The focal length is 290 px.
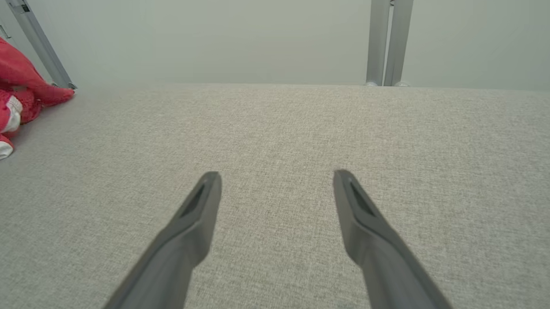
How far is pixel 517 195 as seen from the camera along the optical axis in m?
0.19

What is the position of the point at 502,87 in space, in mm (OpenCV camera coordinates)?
(453, -133, 567)

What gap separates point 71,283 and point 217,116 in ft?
0.69

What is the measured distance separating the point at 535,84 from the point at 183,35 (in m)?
0.77

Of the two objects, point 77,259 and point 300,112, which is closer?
point 77,259

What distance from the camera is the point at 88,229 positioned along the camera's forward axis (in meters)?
0.22

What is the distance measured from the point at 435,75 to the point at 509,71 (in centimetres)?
12.8

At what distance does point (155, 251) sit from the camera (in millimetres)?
73

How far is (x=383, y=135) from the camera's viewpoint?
0.26 m

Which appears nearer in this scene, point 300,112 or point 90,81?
point 300,112

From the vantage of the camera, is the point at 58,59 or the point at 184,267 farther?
the point at 58,59

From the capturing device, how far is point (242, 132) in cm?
29.4

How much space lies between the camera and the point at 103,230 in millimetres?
214

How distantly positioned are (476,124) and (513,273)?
154mm

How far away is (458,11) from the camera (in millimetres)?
519

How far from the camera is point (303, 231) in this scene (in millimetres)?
190

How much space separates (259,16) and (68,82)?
2.387 ft

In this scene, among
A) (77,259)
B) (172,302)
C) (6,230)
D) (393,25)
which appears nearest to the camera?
(172,302)

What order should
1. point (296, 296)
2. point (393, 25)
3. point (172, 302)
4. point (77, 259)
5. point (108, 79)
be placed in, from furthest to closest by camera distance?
point (108, 79)
point (393, 25)
point (77, 259)
point (296, 296)
point (172, 302)

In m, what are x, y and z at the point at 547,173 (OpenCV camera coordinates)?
(0.198, 0.014, 0.206)

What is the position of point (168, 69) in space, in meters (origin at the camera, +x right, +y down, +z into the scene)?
(-0.295, -0.237, 0.785)

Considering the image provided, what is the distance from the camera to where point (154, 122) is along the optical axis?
0.34 metres

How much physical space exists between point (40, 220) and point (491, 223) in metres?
0.34
